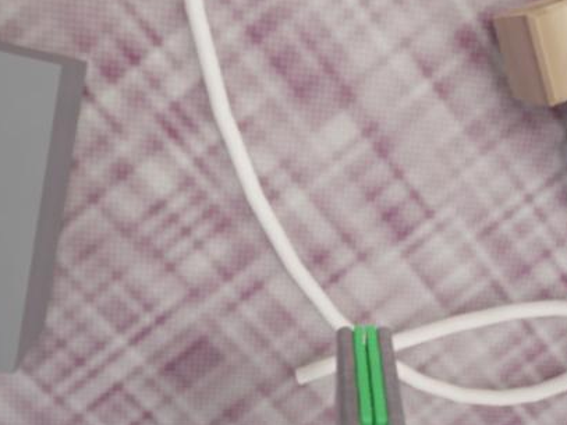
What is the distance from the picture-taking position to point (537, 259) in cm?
20.7

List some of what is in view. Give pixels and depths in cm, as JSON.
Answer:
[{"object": "block", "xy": [566, 43], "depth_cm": 16.2}]

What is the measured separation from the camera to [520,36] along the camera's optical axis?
0.556 ft

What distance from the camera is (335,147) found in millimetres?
192

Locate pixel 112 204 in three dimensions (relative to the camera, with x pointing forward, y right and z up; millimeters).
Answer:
(193, -52, 3)

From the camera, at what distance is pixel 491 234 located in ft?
0.67

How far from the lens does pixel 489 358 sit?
0.22m

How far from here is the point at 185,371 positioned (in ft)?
0.69

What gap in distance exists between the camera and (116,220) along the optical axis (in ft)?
0.64

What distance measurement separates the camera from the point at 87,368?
20.7 centimetres
